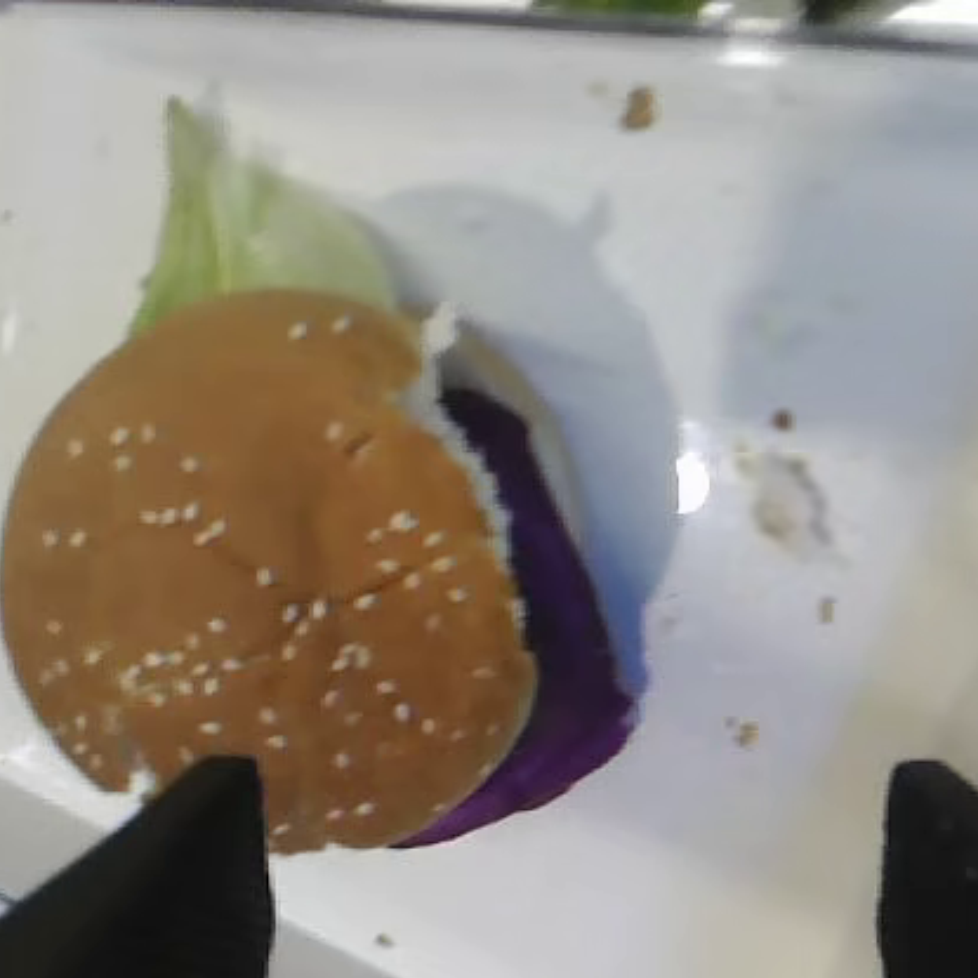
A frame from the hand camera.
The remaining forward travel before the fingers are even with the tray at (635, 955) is ten centimetres.
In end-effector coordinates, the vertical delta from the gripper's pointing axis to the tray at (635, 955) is ten centimetres down.
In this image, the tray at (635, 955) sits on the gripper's right.
